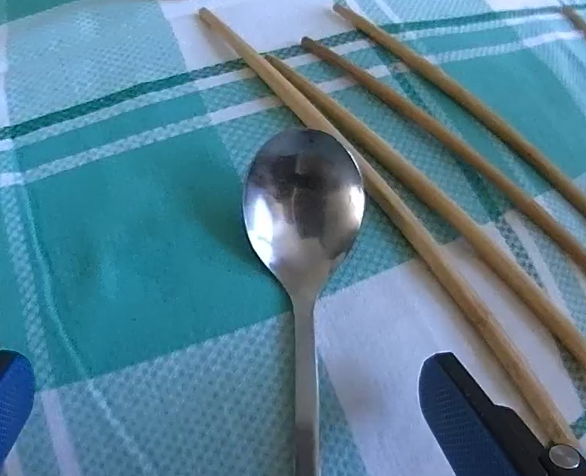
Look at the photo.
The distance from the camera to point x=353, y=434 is 11.9 cm.
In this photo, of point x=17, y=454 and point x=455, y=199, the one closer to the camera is point x=17, y=454.
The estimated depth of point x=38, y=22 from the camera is 17.3 cm.
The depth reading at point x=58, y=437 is 10.6 cm.
